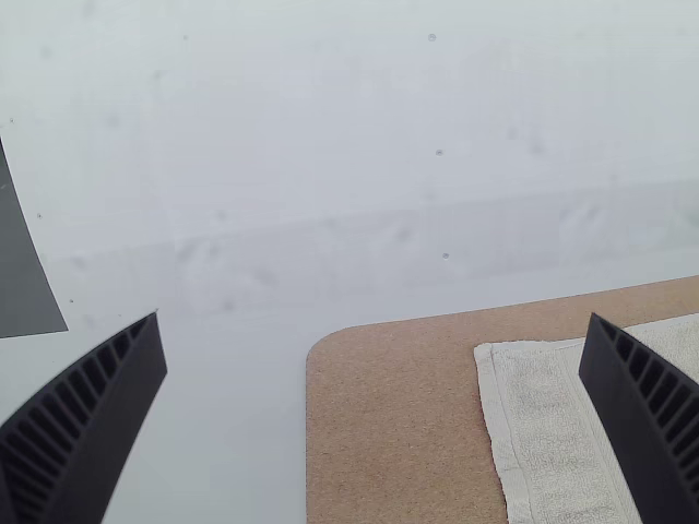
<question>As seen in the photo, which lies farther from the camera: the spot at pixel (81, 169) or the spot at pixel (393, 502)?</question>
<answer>spot at pixel (81, 169)</answer>
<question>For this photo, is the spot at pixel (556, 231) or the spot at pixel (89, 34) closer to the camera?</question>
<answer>spot at pixel (89, 34)</answer>
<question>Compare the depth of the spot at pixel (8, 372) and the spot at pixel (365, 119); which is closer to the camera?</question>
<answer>spot at pixel (8, 372)</answer>
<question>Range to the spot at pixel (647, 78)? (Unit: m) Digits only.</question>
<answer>0.691</answer>
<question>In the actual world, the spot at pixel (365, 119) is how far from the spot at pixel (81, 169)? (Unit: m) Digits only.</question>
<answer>0.384</answer>
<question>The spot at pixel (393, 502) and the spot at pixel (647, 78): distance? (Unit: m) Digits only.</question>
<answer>0.643</answer>
